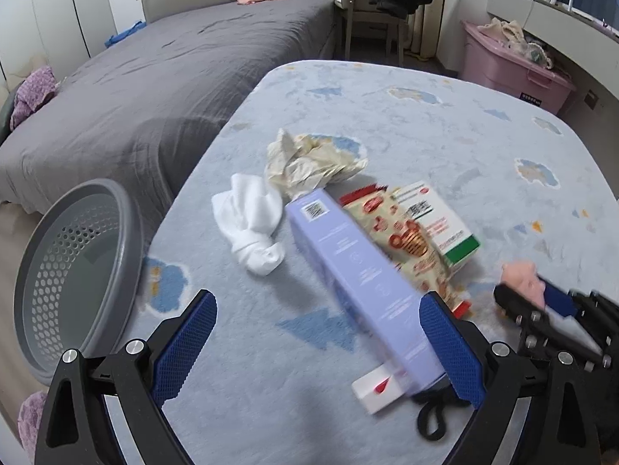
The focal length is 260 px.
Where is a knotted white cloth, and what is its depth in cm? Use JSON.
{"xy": [251, 233], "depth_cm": 20.2}
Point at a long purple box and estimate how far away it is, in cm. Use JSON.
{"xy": [356, 276], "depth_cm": 14.7}
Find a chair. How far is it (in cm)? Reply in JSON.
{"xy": [373, 18], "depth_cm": 113.2}
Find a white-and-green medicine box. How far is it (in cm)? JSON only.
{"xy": [442, 225], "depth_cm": 19.3}
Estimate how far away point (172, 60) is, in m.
0.485
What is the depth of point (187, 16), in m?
1.273
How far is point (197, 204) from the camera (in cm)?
25.1
